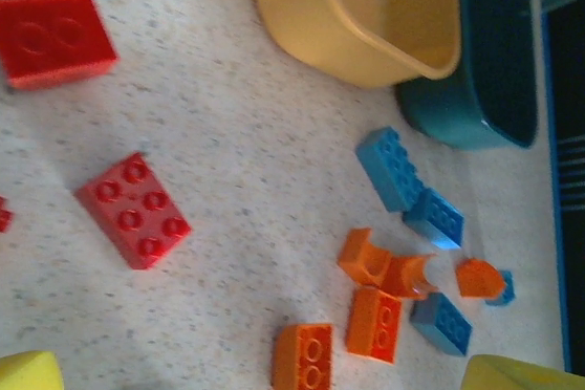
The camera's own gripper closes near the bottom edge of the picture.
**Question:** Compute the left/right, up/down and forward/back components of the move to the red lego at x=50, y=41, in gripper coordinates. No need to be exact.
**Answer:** Measured from the fingertips in the end effector's frame, the red lego at x=50, y=41 lies 9cm left, 6cm up and 12cm forward.

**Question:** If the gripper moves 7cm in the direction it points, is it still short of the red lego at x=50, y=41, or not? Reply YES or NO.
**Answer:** YES.

